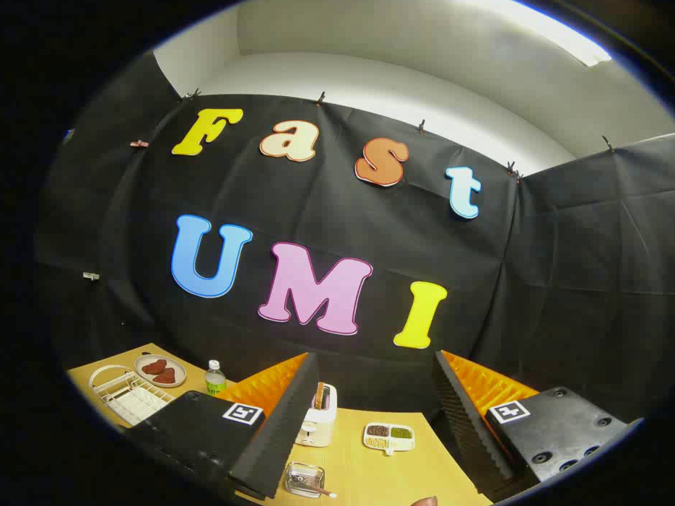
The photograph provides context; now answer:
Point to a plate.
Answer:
[160,370]

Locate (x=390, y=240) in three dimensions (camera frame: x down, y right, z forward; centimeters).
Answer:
(-5.3, 18.6, 81.4)

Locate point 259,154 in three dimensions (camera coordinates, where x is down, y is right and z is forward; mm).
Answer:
(-424, -310, 791)

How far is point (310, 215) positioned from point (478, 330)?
2.832 feet

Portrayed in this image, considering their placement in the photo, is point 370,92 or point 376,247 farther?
point 370,92

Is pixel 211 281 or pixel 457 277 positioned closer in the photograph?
pixel 211 281

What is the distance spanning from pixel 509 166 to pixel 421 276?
34.58 inches

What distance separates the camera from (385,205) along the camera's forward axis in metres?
0.832

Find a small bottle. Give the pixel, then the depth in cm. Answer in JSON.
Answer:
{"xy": [215, 377], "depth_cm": 45.9}

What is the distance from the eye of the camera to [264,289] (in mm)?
752

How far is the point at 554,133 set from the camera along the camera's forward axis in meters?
0.907

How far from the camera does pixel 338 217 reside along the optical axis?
2.634ft

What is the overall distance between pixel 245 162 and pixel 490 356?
1303 millimetres

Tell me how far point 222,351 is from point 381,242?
73.3 cm

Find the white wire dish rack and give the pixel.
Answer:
[125, 395]

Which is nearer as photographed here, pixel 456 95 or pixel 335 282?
pixel 335 282

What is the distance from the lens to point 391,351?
775mm

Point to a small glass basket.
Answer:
[304, 479]

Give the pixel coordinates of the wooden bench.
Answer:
[410, 475]

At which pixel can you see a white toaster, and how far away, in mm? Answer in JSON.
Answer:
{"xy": [318, 417], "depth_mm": 398}

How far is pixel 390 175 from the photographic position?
0.845 m

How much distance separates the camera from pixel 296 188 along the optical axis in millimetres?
797

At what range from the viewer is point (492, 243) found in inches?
33.94
